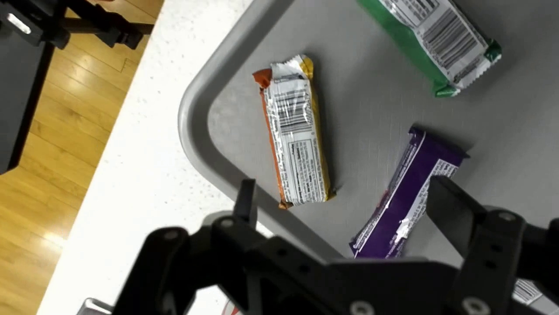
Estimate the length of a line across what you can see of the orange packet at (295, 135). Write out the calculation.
True span ≈ 11.4 cm
Edge pixels: (281, 62), (309, 202)
Span in the image = √((309 - 281)² + (202 - 62)²) = 143 px
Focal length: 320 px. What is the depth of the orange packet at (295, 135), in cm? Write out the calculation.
Depth = focal length × true span / span in the image = 320 × 11.4 / 143 = 25.5 cm
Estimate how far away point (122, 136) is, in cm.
28.6
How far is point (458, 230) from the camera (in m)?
0.129
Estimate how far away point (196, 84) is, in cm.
24.6
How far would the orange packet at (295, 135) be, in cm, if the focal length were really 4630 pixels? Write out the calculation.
Depth = focal length × true span / span in the image = 4630 × 11.4 / 143 = 369.1 cm
